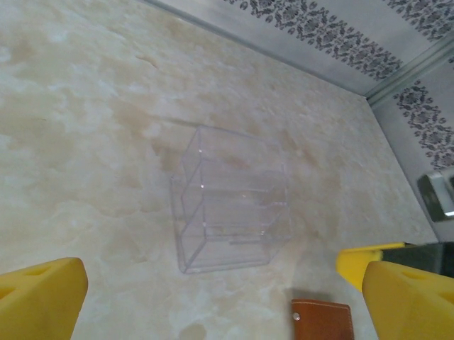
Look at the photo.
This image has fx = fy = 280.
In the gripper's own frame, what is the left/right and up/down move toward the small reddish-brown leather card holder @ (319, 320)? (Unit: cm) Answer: Go 9.7 cm to the right and 18.5 cm down.
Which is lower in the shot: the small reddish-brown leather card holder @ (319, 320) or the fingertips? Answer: The small reddish-brown leather card holder @ (319, 320) is lower in the shot.
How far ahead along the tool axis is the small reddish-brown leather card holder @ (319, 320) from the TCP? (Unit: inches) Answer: About 4.6 in.
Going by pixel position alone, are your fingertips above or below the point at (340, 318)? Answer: In the photo, the fingertips are above the point at (340, 318).
